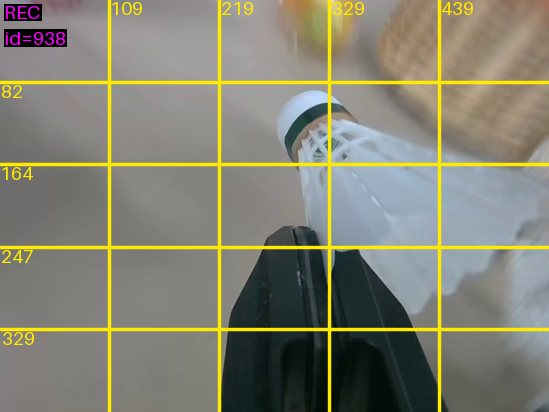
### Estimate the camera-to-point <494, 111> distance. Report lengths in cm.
About 26.7 centimetres

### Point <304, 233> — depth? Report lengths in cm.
About 7.8 centimetres

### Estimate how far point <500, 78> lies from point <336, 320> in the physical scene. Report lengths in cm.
About 27.7 centimetres

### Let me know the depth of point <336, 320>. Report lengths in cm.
About 6.1 centimetres

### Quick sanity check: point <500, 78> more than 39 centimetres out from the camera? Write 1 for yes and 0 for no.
0

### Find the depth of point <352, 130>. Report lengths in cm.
About 10.5 centimetres

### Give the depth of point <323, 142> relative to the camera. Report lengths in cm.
About 10.3 centimetres

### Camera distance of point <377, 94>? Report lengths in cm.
About 32.2 centimetres

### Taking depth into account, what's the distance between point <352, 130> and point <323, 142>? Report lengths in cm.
About 1.1 centimetres

